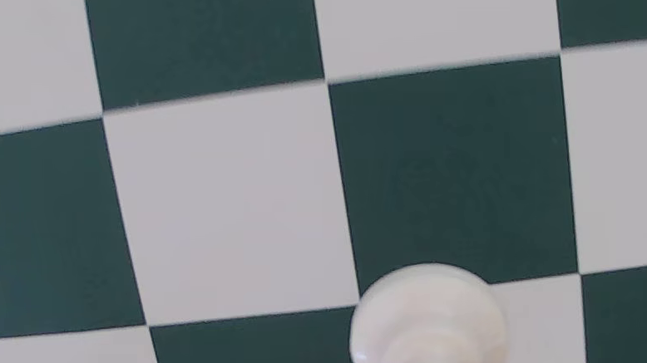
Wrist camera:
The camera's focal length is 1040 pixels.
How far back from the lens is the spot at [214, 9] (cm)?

Roughly 15.5 cm

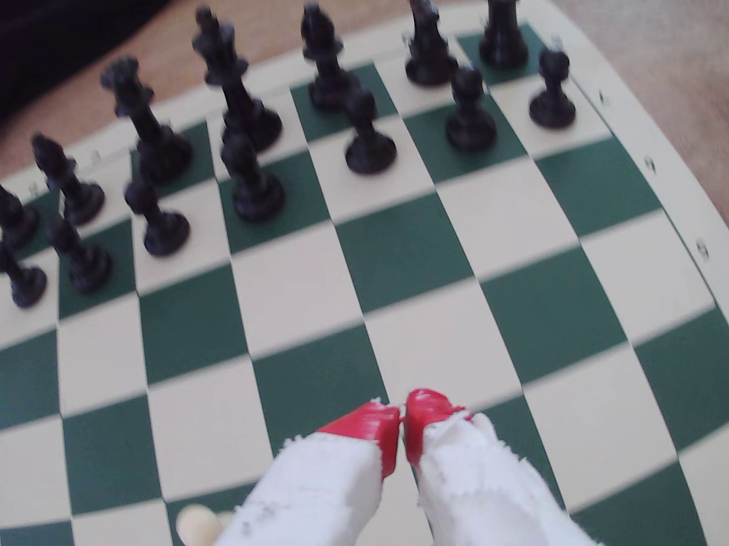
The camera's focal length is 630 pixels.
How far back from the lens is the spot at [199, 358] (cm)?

Roughly 19.1 cm

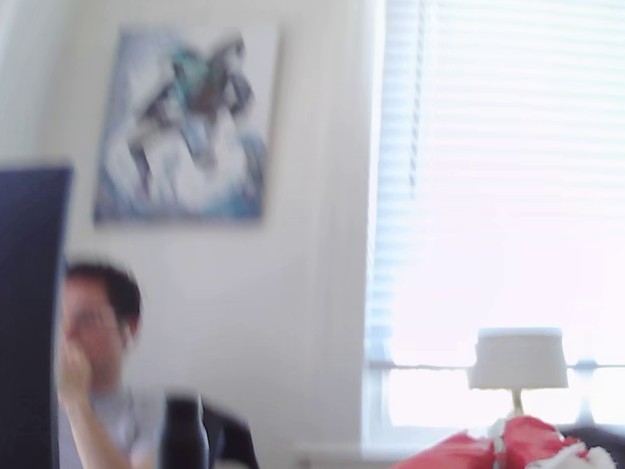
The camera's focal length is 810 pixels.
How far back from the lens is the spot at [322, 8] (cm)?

Roughly 126.8 cm

